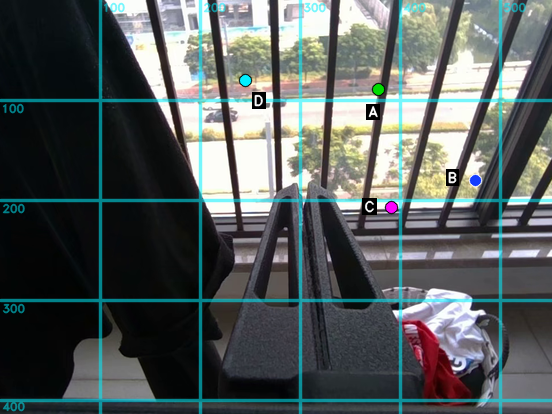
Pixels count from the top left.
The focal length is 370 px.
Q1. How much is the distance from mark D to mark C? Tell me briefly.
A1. Just about 60.1 cm.

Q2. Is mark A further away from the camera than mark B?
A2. Nope.

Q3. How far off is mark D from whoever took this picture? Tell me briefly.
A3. Close to 88.6 cm.

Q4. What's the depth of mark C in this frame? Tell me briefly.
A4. Roughly 117.8 cm from the viewpoint.

